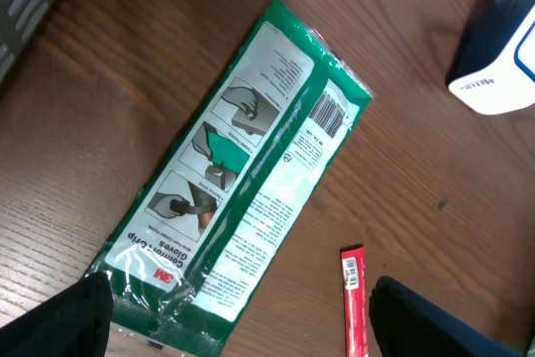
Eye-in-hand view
> What forward advance puts the fingertips level with the red packet? Reply in plain English.
Looks like 20.1 centimetres.
> how far in front of the tool tip is the white barcode label at pixel (352, 281), along the approach
Reply in plain English.
Roughly 19.0 centimetres.
> In order to align with the red packet, should the arm translate left or right? Reply in plain English.
Right, no doubt.
> Lateral offset, tool tip to the white barcode label at pixel (352, 281)? Reply in plain English.
From here, 11.7 centimetres right.
